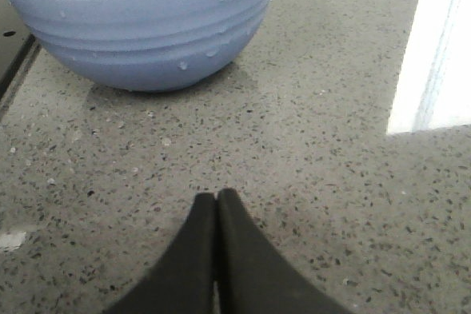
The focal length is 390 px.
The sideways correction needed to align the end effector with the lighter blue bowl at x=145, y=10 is 2.9 cm to the left.
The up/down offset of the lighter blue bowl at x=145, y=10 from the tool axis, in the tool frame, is 5.4 cm up.
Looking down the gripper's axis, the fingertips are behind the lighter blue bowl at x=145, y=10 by 6.6 cm.
